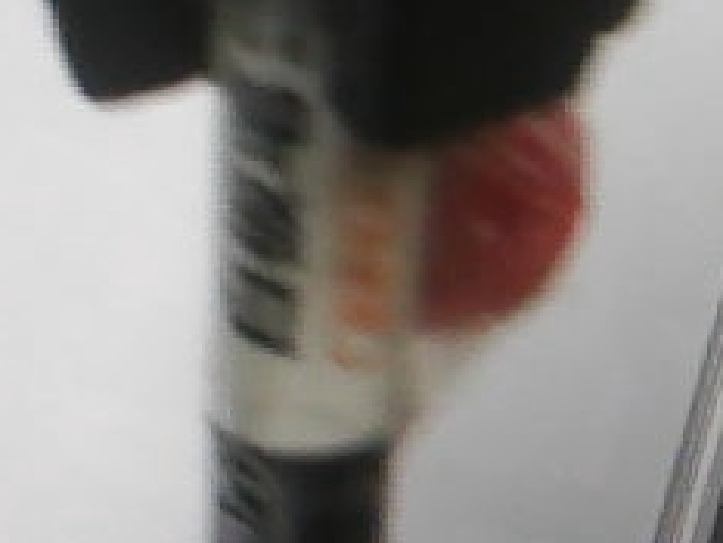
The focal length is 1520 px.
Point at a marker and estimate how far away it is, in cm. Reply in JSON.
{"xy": [321, 209], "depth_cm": 9.9}
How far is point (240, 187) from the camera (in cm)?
10.0
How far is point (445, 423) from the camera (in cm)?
37.5
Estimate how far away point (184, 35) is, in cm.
9.7
